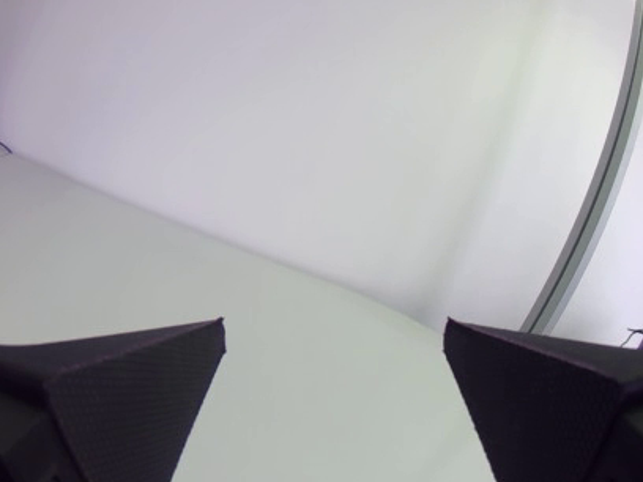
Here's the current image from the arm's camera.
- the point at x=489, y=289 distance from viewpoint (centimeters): 86.7
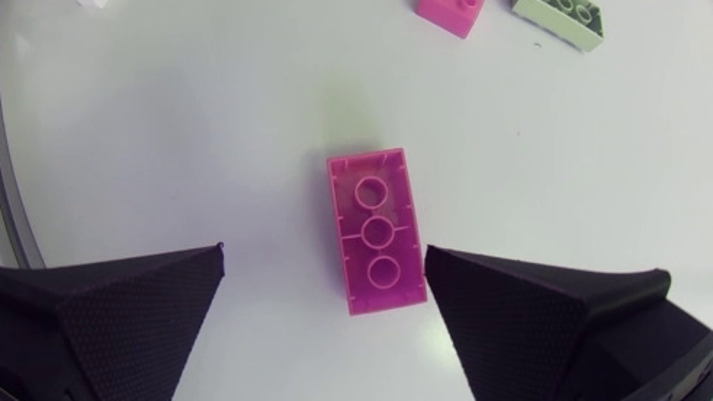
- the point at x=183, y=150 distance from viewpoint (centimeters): 15.0
